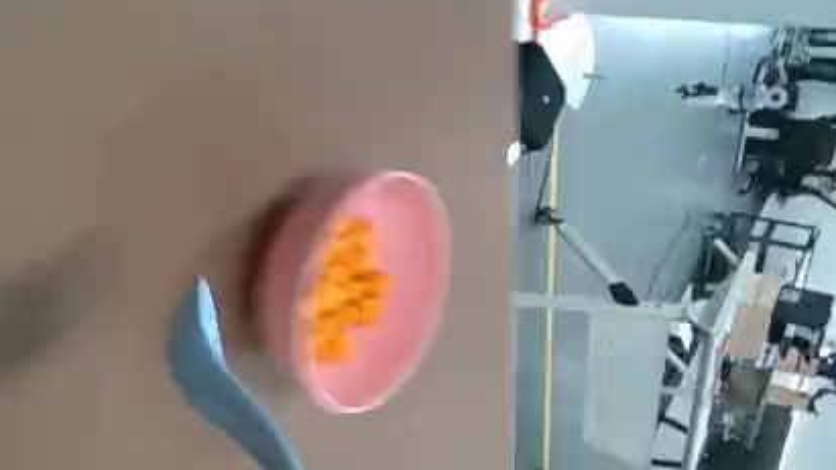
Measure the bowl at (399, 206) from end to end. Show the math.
Real size ≈ 12.8 cm
Edges: (352, 178), (352, 412)
Size in pixels = 412 − 178 = 234 px
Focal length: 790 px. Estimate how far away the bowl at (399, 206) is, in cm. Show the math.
Distance = focal length × real size / size in pixels = 790 × 12.8 / 234 = 43.2 cm
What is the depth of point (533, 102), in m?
2.178
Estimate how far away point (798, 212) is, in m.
6.649
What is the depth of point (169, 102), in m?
0.345
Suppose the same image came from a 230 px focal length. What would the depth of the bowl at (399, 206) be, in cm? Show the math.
Distance = focal length × real size / size in pixels = 230 × 12.8 / 234 = 12.6 cm
